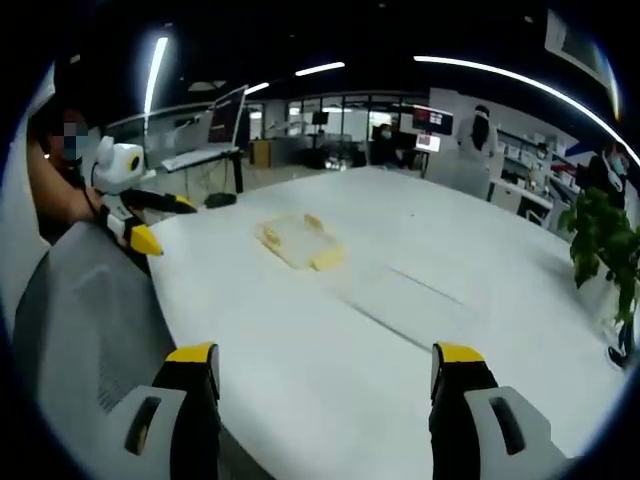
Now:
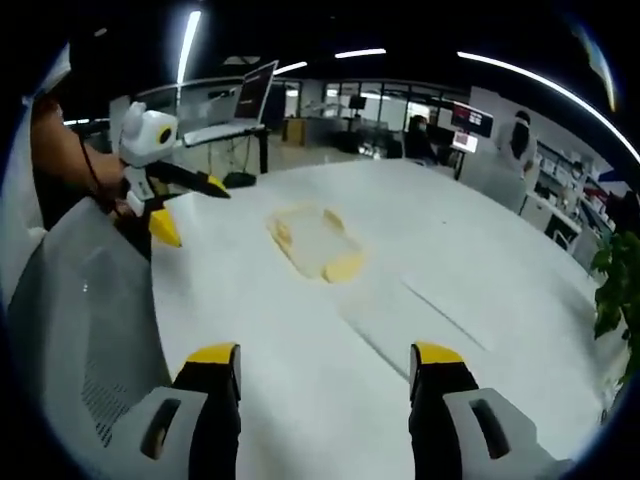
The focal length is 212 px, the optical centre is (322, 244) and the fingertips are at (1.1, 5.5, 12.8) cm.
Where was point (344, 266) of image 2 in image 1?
[327, 258]
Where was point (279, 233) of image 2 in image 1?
[267, 237]
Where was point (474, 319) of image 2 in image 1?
[457, 288]
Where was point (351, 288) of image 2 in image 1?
[337, 274]
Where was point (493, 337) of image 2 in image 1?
[478, 301]
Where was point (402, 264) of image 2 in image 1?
[380, 251]
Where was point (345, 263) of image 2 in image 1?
[328, 255]
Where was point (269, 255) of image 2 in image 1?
[258, 257]
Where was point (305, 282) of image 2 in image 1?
[295, 273]
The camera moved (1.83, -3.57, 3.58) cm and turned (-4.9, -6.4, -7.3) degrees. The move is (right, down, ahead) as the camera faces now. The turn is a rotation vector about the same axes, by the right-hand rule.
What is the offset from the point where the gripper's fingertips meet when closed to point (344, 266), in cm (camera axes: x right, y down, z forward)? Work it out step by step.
Same point in image 1: (327, 258)
Lens distortion: small
Corrected for the turn = (327, 258) rotated by (4.9, 6.4, 7.3) degrees = (350, 242)
Parallax in y = 242 - 266 = -24 px
Pixels from centre = 242 - 244 = -2 px
Depth = (focal length × move down - pixels from centre × move ahead) / parallax = (212 × (-3.57) - (-2) × 3.58) / (-24) = (-756.84 - (-7.16)) / (-24) = -749.68 / (-24) = 31.2 cm
Right of the camera = (x - centre x) × depth / focal length = (344 - 322) × 31.2 / 212 = 3.2 cm
Down from the camera = (y - centre y) × depth / focal length = (266 - 244) × 31.2 / 212 = 3.2 cm
From the fingertips = (right, down, depth) - fingertips = (3.2, 3.2, 31.2) - (1.1, 5.5, 12.8) = (2.1, -2.3, 18.4) cm
Would closing now pinch that exact spot? no
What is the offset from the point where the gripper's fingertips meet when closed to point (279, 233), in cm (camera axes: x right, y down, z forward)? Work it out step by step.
Same point in image 1: (267, 237)
Lens distortion: small
Corrected for the turn = (267, 237) rotated by (4.9, 6.4, 7.3) degrees = (294, 214)
Parallax in y = 214 - 233 = -19 px
Pixels from centre = 214 - 244 = -30 px
Depth = (focal length × move down - pixels from centre × move ahead) / parallax = (212 × (-3.57) - (-30) × 3.58) / (-19) = (-756.84 - (-107.4)) / (-19) = -649.44 / (-19) = 34.2 cm
Right of the camera = (x - centre x) × depth / focal length = (279 - 322) × 34.2 / 212 = -6.9 cm
Down from the camera = (y - centre y) × depth / focal length = (233 - 244) × 34.2 / 212 = -1.8 cm
From the fingertips = (right, down, depth) - fingertips = (-6.9, -1.8, 34.2) - (1.1, 5.5, 12.8) = (-8.0, -7.3, 21.4) cm
Would closing now pinch that exact spot? no
